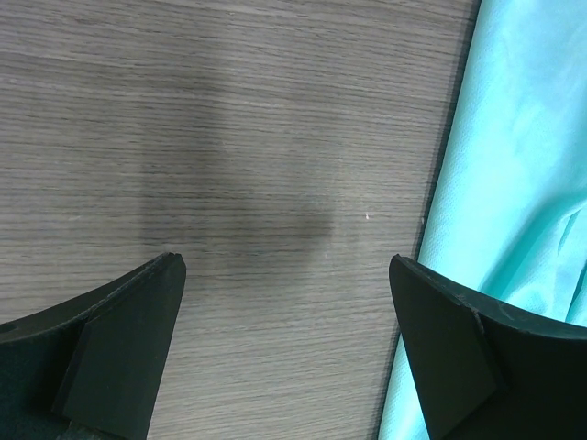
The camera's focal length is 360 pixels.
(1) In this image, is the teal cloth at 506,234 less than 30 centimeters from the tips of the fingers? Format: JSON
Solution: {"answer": true}
